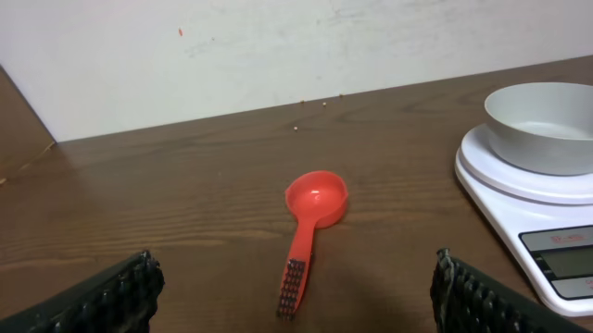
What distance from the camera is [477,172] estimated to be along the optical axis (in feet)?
0.957

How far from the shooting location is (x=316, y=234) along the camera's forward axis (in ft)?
1.006

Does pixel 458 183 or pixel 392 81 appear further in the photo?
pixel 392 81

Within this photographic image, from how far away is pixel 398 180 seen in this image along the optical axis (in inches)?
13.94

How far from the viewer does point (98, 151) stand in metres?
0.565

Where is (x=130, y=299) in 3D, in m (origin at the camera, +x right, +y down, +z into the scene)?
(-0.048, 0.038, 0.086)

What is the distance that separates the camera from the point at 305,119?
53.2 centimetres

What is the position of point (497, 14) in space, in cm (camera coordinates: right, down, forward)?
(34.5, -26.6, 51.8)

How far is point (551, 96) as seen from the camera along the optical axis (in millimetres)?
314

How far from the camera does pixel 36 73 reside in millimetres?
560

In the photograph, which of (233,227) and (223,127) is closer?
(233,227)

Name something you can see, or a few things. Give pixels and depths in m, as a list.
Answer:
- white wall [277, 46]: 0.542 m
- white scale [519, 200]: 0.268 m
- pale-blue bowl [545, 113]: 0.322 m
- red scoop [311, 212]: 0.324 m

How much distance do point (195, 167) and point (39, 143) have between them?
15.81 inches

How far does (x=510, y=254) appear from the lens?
0.824ft

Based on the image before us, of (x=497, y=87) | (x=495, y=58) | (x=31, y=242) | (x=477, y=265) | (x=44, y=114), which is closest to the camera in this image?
(x=477, y=265)

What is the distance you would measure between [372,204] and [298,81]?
334 millimetres

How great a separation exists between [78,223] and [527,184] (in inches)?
20.08
